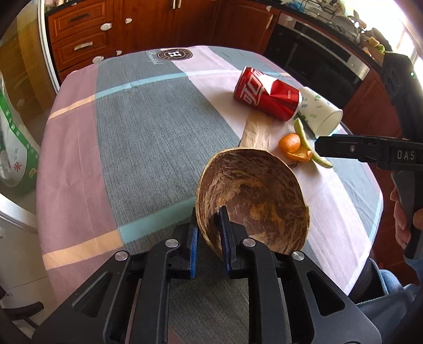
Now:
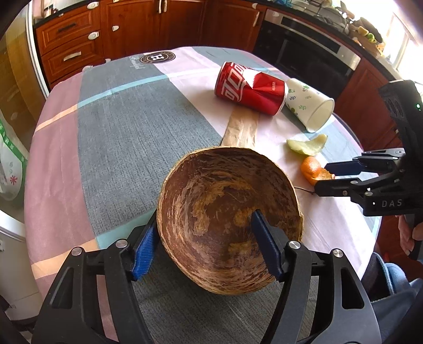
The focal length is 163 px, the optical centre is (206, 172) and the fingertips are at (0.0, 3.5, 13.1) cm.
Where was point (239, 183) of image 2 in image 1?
[252, 181]
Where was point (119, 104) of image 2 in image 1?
[140, 98]
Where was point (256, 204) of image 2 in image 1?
[267, 200]
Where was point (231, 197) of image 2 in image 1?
[246, 194]
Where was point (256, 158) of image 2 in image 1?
[268, 159]
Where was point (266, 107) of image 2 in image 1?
[280, 114]
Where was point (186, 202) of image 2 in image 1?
[211, 198]
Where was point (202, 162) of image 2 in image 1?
[226, 161]
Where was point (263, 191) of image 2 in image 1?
[272, 188]
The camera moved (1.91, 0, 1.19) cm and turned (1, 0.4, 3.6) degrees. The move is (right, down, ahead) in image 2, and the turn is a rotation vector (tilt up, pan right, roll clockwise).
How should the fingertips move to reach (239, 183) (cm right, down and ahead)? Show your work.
In image 1: (252, 181)
Lens distortion: too large to triangulate
Estimated depth: about 12.8 cm
Right of the camera = (x - centre x) * depth / focal length = (239 - 206) * 12.8 / 163 = 2.6 cm
Down from the camera = (y - centre y) * depth / focal length = (183 - 172) * 12.8 / 163 = 0.9 cm
From the fingertips = (right, down, depth) - fingertips = (2.6, 0.9, 12.8) - (0.0, 3.5, 13.1) = (2.6, -2.6, -0.3) cm
Between the fingers? no
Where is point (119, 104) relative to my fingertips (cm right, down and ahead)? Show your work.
In image 1: (140, 98)
Lens distortion: too large to triangulate
Estimated depth: about 18.7 cm
Right of the camera: about -11.9 cm
Down from the camera: about -9.3 cm
From the fingertips = (right, down, depth) - fingertips = (-11.9, -9.3, 18.7) - (0.0, 3.5, 13.1) = (-11.9, -12.8, 5.6) cm
Between the fingers? no
